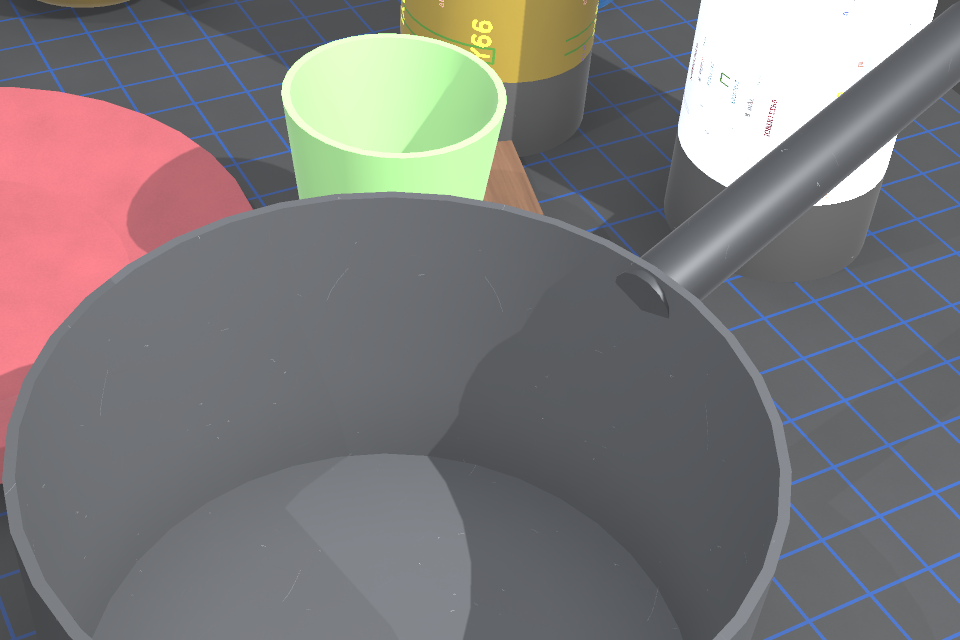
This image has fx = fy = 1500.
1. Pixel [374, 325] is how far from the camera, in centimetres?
about 49.1 centimeters
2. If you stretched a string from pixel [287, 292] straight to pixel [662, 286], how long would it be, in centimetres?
about 11.9 centimeters
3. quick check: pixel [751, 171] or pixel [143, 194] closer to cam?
pixel [751, 171]
